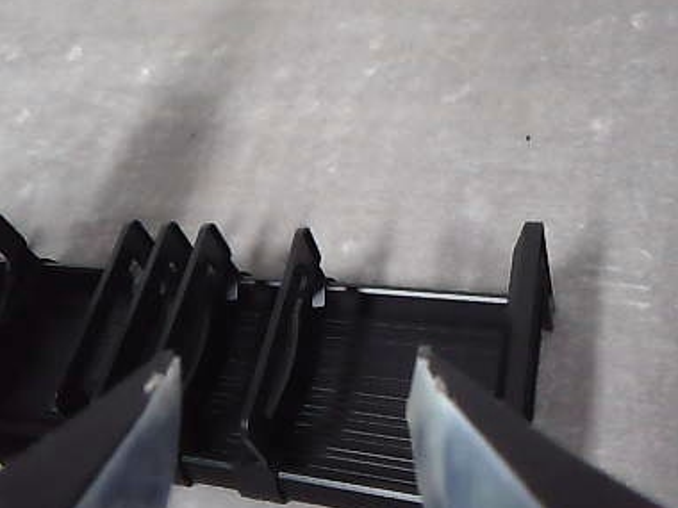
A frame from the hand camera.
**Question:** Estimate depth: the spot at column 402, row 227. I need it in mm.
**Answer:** 466 millimetres.

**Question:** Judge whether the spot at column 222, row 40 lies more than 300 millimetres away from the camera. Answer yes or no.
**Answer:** Yes.

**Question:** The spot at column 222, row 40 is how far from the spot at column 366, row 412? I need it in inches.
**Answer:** 12.9 inches.

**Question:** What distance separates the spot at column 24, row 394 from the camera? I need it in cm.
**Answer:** 45.9 centimetres.

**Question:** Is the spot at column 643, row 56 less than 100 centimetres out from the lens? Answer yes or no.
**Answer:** Yes.

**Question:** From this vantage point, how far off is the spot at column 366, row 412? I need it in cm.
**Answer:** 40.6 centimetres.

